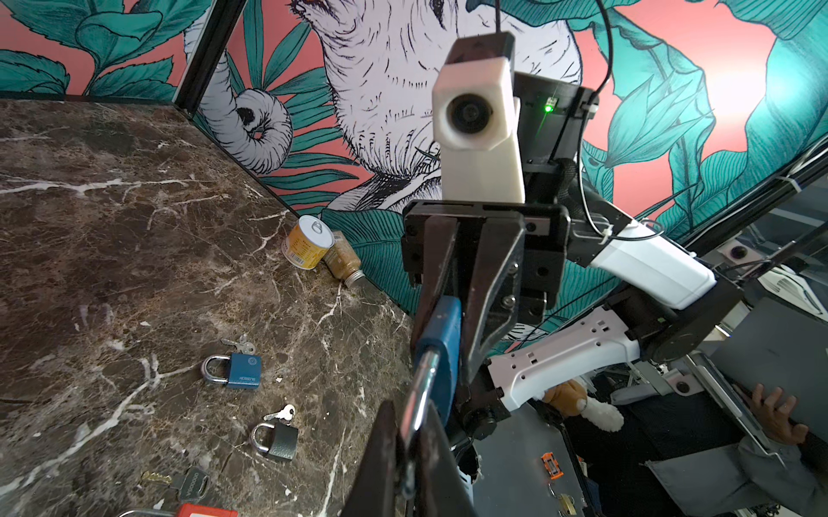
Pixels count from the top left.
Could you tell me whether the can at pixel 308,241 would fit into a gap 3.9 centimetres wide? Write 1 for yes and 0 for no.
0
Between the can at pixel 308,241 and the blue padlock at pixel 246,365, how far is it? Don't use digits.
Twenty-two centimetres.
